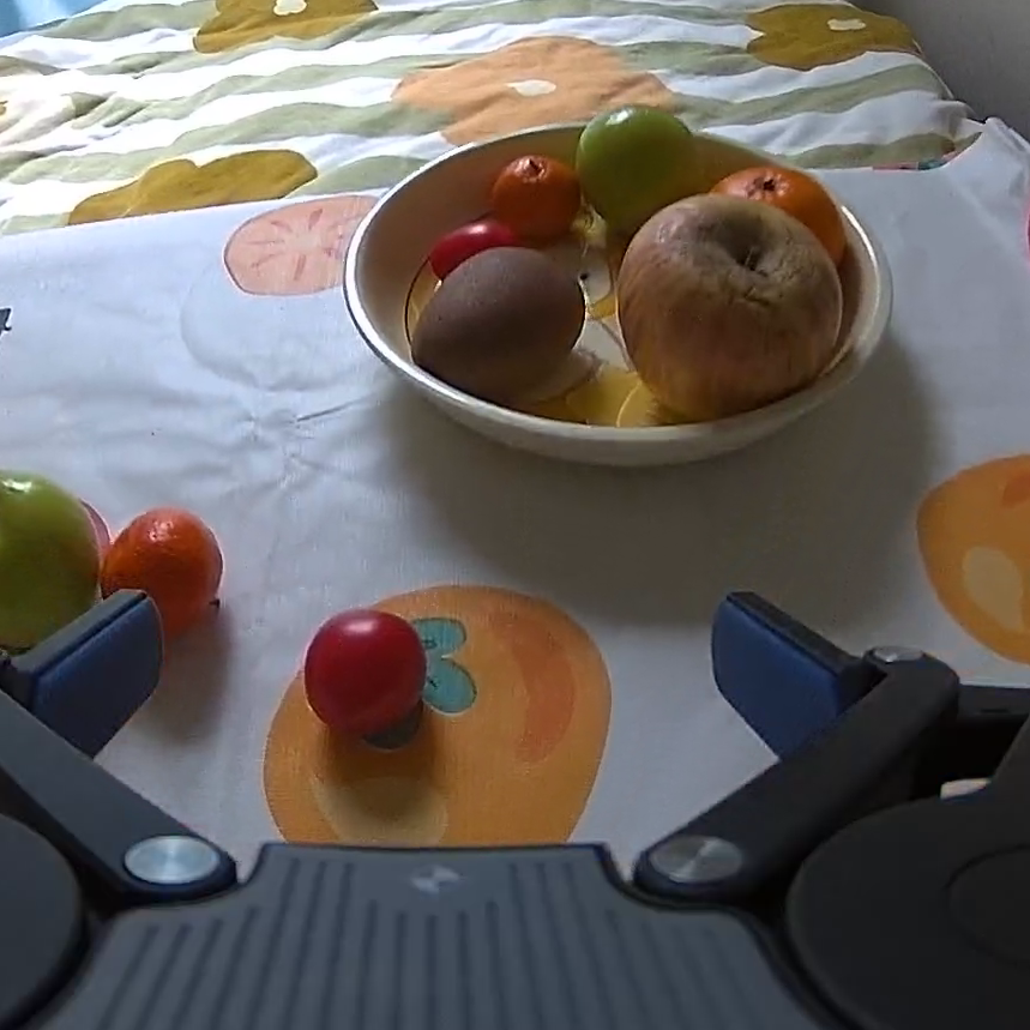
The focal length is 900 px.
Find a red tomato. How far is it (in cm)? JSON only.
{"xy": [366, 673], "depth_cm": 21.5}
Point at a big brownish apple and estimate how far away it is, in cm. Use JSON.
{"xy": [728, 305], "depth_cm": 24.1}
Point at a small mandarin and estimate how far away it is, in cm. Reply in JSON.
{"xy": [162, 565], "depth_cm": 23.8}
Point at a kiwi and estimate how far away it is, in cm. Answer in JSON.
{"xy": [504, 325], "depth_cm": 28.9}
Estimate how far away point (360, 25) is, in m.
1.093
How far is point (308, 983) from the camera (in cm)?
4.5
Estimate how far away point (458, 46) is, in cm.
101.4
